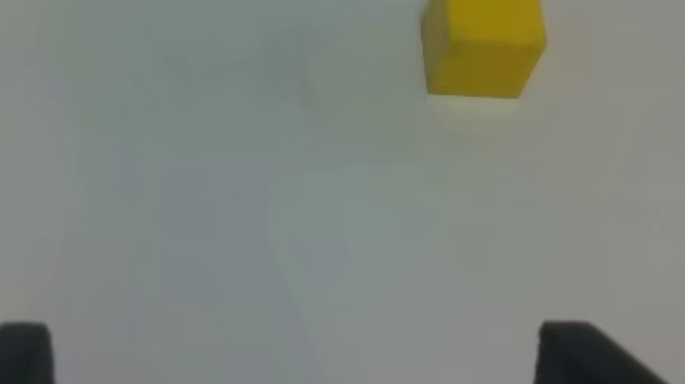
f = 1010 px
<question>Along the approach vector, what's the offset from the TCP to the yellow block @ (x=485, y=32)?</question>
<answer>~270mm</answer>
<question>On which side, left or right, of the fingers is the yellow block @ (x=485, y=32)?</question>
<answer>right</answer>
